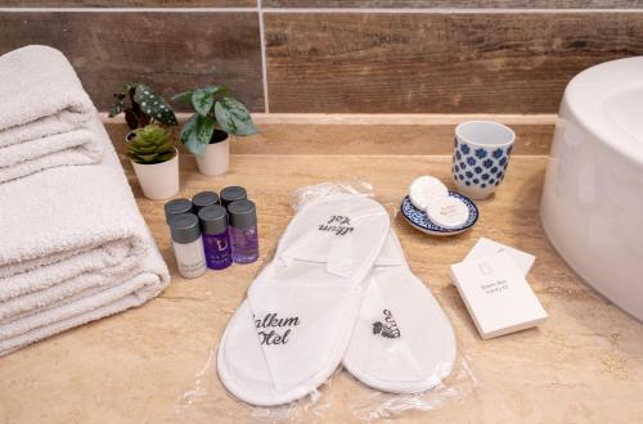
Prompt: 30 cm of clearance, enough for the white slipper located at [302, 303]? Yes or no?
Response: Yes

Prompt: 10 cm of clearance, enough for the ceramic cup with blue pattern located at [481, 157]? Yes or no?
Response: Yes

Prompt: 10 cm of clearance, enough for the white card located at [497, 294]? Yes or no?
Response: Yes

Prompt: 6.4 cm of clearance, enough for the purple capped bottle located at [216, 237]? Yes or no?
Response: Yes

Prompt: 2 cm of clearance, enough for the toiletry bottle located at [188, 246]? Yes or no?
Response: No

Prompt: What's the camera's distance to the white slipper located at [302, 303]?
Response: About 84.2 cm.

